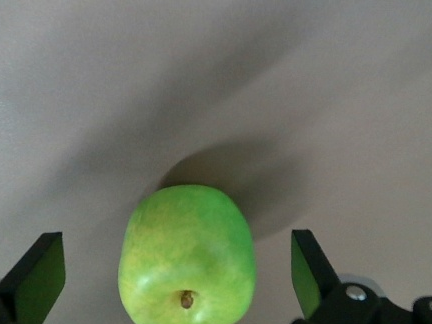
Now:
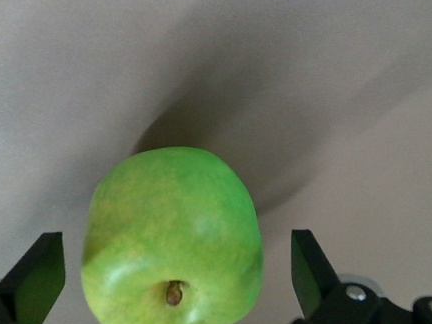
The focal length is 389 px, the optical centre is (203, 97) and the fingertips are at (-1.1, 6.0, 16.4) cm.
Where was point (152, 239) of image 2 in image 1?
[177, 260]
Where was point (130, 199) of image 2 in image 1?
[162, 228]
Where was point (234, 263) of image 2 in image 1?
[234, 282]
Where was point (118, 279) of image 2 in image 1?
[149, 285]
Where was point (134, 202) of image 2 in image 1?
[165, 230]
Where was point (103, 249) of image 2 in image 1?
[140, 262]
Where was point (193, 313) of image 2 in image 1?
[199, 315]
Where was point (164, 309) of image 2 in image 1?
[178, 310]
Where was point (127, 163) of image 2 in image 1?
[159, 197]
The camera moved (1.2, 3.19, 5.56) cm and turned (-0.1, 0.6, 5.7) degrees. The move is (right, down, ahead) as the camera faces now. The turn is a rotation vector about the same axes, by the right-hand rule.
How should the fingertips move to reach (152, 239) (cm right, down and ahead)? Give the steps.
Match in image 1: (177, 260)
Lens distortion: small
Corrected for the turn = (177, 260) rotated by (0.1, -0.6, -5.7) degrees = (189, 261)
Shift in x = 189 − 152 = 37 px
Pixels from centre = 189 − 203 = -14 px
Depth = (focal length × move right − pixels from centre × move ahead) / shift = (389 × 1.2 − (-14) × 5.56) / 37 = (466.8 − (-77.84)) / 37 = 544.64 / 37 = 14.7 cm
Right of the camera = (x − centre x) × depth / focal length = (152 − 203) × 14.7 / 389 = -1.9 cm
Down from the camera = (y − centre y) × depth / focal length = (239 − 97) × 14.7 / 389 = 5.4 cm
From the fingertips = (right, down, depth) − fingertips = (-1.9, 5.4, 14.7) − (-1.1, 6.0, 16.4) = (-0.8, -0.6, -1.7) cm
Would closing now pinch that exact spot? yes
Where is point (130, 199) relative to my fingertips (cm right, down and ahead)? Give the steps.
Match in image 1: (162, 228)
Lens distortion: small
Corrected for the turn = (162, 228) rotated by (0.1, -0.6, -5.7) degrees = (171, 231)
Shift in x = 171 − 130 = 41 px
Pixels from centre = 171 − 203 = -32 px
Depth = (focal length × move right − pixels from centre × move ahead) / shift = (389 × 1.2 − (-32) × 5.56) / 41 = (466.8 − (-177.92)) / 41 = 644.72 / 41 = 15.7 cm
Right of the camera = (x − centre x) × depth / focal length = (130 − 203) × 15.7 / 389 = -2.9 cm
Down from the camera = (y − centre y) × depth / focal length = (199 − 97) × 15.7 / 389 = 4.1 cm
From the fingertips = (right, down, depth) − fingertips = (-2.9, 4.1, 15.7) − (-1.1, 6.0, 16.4) = (-1.8, -1.9, -0.7) cm
Would closing now pinch that exact spot? no
